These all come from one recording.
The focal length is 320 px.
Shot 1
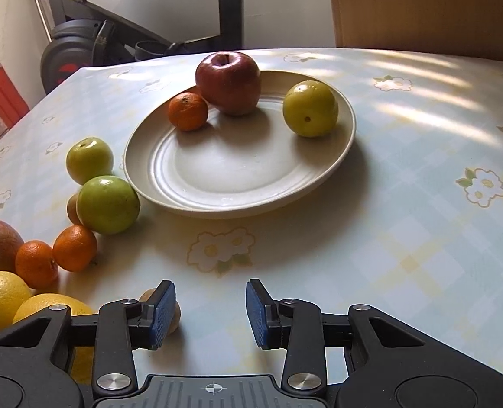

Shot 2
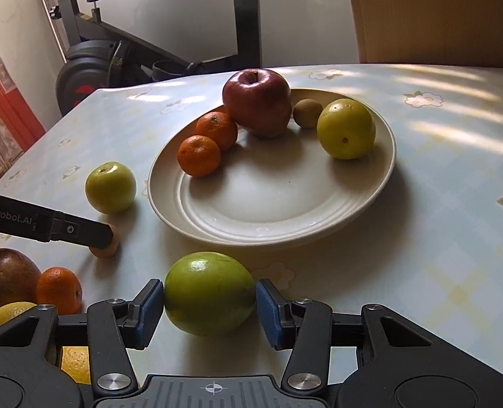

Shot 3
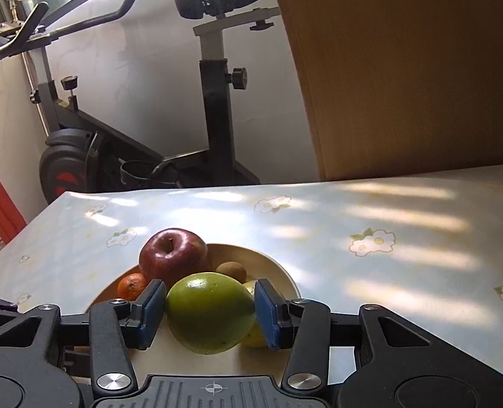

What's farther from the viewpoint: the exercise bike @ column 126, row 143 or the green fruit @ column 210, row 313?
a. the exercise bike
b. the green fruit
a
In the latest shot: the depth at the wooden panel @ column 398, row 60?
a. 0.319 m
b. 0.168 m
a
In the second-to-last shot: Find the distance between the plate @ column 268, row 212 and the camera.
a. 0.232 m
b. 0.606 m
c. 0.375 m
a
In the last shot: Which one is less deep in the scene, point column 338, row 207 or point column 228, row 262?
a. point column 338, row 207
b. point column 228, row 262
b
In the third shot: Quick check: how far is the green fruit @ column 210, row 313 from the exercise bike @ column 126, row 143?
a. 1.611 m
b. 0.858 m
b
